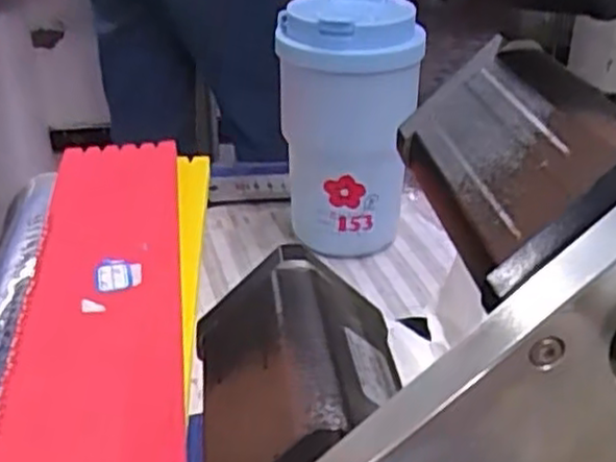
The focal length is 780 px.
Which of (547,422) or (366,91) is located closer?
(547,422)

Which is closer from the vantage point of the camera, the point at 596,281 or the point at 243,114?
the point at 596,281

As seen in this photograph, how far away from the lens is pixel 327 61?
424 mm

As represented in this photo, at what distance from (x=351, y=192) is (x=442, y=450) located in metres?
0.345

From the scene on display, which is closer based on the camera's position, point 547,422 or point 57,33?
point 547,422

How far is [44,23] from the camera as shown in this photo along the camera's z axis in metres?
1.878

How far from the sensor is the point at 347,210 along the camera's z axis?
1.567 ft

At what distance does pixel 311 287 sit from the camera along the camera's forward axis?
0.653 ft

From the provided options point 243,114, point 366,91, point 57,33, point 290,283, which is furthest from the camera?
point 57,33

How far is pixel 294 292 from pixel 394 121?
0.867ft

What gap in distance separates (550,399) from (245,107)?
1.214 meters

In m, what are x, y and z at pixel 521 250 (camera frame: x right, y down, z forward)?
(0.037, 0.003, 0.133)

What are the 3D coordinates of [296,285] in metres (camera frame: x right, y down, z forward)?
(-0.003, 0.014, 0.198)

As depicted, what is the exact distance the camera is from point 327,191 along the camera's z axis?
18.62 inches

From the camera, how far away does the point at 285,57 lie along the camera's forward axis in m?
0.434

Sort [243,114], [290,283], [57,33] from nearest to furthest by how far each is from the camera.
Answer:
[290,283] → [243,114] → [57,33]

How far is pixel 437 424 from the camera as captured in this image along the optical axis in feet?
0.418

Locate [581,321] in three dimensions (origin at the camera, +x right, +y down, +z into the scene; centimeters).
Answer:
(4.3, 1.4, 12.2)

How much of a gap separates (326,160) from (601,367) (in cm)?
34.3

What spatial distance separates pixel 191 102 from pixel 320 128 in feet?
2.799

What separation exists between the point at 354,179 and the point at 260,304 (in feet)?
0.895

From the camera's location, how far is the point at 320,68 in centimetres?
42.8

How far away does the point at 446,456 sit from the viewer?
13.2cm
